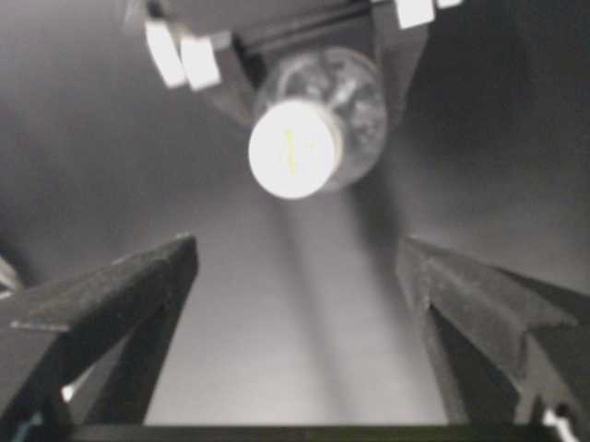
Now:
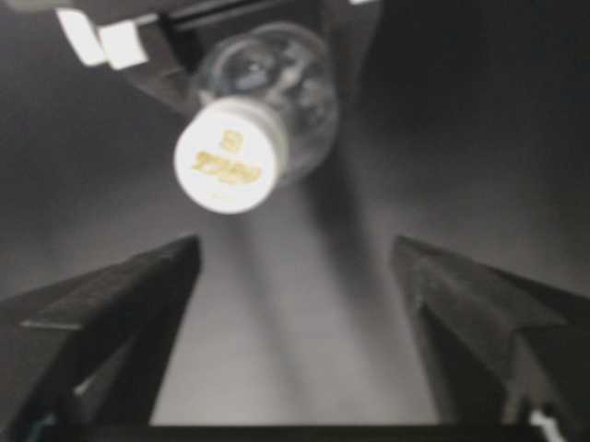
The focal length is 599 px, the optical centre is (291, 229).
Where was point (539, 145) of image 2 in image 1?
[574, 174]
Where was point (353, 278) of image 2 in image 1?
[393, 291]
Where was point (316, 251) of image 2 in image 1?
[360, 264]
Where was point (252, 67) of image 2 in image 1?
[309, 88]
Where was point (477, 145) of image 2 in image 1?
[514, 172]
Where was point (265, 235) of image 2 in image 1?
[313, 246]
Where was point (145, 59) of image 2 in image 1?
[219, 80]
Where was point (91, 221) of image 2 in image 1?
[157, 226]
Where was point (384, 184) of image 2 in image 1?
[426, 204]
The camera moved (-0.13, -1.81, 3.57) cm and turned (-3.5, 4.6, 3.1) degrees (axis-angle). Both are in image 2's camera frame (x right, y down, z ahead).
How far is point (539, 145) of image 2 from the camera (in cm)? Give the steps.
Same point in image 1: (574, 174)
Lens distortion: small
Corrected for the turn = (574, 174) rotated by (3.5, -4.6, -3.1) degrees = (515, 126)
Disparity in x = 515 - 539 = -24 px
Pixels from centre = 515 - 291 = 224 px
Depth = (focal length · move right - pixels from centre · move ahead) / disparity = (599 · (-0.13) - 224 · 3.57) / (-24) = (-77.87 - 799.68) / (-24) = -877.55 / (-24) = 36.6 cm
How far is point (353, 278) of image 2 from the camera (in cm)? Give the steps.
Same point in image 1: (393, 291)
Lens distortion: small
Corrected for the turn = (393, 291) rotated by (3.5, -4.6, -3.1) degrees = (346, 250)
Disparity in y = 250 - 278 = -28 px
Pixels from centre = 250 - 229 = 21 px
Depth = (focal length · move down - pixels from centre · move ahead) / disparity = (599 · (-1.81) - 21 · 3.57) / (-28) = (-1084.19 - 74.97) / (-28) = -1159.16 / (-28) = 41.4 cm
